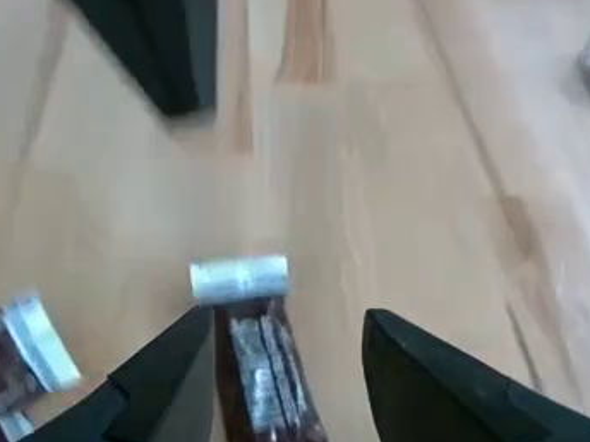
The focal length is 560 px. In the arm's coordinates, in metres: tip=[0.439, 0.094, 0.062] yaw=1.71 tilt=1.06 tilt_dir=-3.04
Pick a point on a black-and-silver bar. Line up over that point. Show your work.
Black-and-silver bar: pixel (263, 394)
Spot straight below the gripper: (279, 440)
Gap right in the picture ≈ -0.004 m
Gap up in the picture ≈ 0.012 m
Picture right, in the arm's axes = (cos(yaw), sin(yaw)) = (cos(1.71), sin(1.71)) = (-0.139, 0.990)
Picture up, in the arm's axes = (-sin(yaw), cos(yaw)) = (-0.990, -0.139)
Move = gap right * picture right + gap up * picture up = -0.004 * (-0.139, 0.990) + 0.012 * (-0.990, -0.139) = (-0.011, -0.006) m
Target = tip + move = (0.439, 0.094) + (-0.011, -0.006) = (0.428, 0.088) m
Distance to move = sqrt((-0.011)^2 + (-0.006)^2) = 0.013 m
Already lined up (within 0.02 m)? 0.013 < 0.02, so yes
